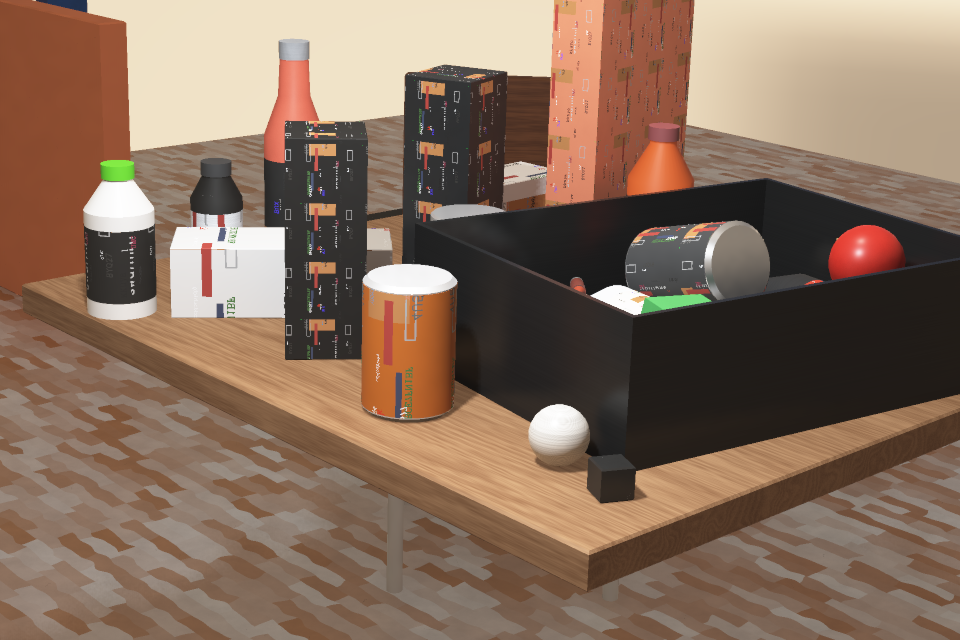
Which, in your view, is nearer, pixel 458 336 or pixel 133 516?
pixel 458 336

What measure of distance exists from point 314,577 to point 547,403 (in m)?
1.794

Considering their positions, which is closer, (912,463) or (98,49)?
(912,463)

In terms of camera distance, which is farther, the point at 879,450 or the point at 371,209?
the point at 371,209

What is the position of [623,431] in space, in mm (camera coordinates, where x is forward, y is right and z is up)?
(1233, 104, -81)

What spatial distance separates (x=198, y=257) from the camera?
1546mm

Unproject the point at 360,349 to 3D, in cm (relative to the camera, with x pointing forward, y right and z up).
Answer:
(146.3, -10.3, -2.5)

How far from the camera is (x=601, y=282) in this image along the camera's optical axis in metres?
1.568

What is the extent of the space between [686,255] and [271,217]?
48.0 cm

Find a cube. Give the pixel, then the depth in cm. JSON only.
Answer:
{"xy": [611, 478], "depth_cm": 118.4}

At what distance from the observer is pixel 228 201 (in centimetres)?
165.0

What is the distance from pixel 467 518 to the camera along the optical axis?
1201 millimetres

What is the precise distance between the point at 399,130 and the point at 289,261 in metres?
5.521

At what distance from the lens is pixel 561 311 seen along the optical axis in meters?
1.278

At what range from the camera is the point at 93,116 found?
13.478 feet

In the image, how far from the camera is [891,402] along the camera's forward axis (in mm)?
1384

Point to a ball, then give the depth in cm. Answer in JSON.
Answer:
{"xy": [559, 435], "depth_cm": 122.6}

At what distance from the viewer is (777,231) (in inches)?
64.76

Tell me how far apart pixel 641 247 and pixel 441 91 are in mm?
254
